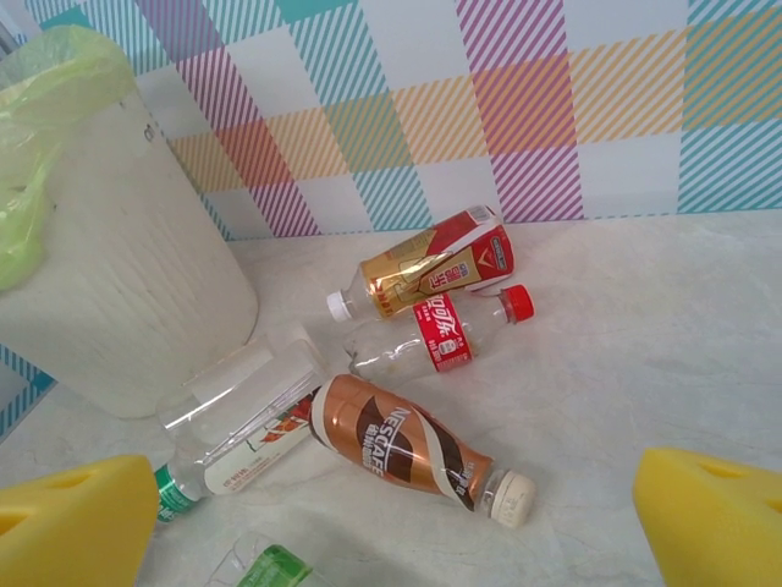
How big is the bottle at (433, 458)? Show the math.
Real span ≈ 16.4 cm
Opposite edges: (314, 399), (530, 507)
Apparent span = √((530 − 314)² + (507 − 399)²) = 241 px
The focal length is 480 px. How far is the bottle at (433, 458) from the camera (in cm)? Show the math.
Depth = focal length × real span ÷ apparent span = 480 × 16.4 ÷ 241 = 32.7 cm
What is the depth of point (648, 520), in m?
0.089
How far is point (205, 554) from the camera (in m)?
0.371
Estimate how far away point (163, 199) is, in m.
0.438
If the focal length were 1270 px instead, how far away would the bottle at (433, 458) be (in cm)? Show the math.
Depth = focal length × real span ÷ apparent span = 1270 × 16.4 ÷ 241 = 86.4 cm
